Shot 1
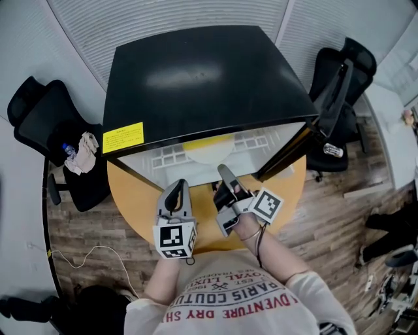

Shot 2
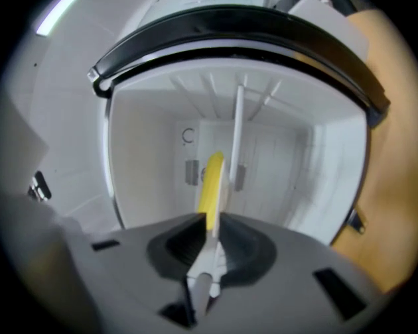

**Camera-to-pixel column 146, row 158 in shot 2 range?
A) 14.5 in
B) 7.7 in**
B) 7.7 in

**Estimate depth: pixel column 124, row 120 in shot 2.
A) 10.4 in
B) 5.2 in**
B) 5.2 in

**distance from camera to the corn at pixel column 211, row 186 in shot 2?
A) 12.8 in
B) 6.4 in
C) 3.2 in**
B) 6.4 in

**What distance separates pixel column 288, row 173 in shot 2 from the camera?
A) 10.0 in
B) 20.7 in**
A) 10.0 in

